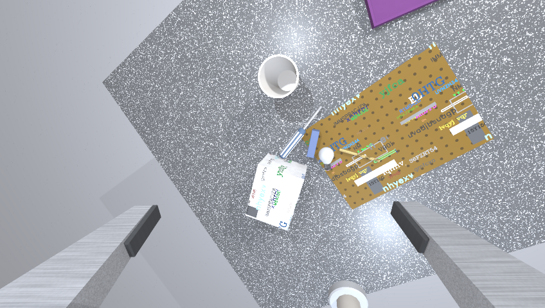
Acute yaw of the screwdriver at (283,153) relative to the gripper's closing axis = 53°
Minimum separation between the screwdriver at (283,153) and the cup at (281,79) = 6 cm
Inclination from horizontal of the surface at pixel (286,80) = 0°
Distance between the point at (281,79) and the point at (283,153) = 15 cm
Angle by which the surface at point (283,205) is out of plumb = 90°
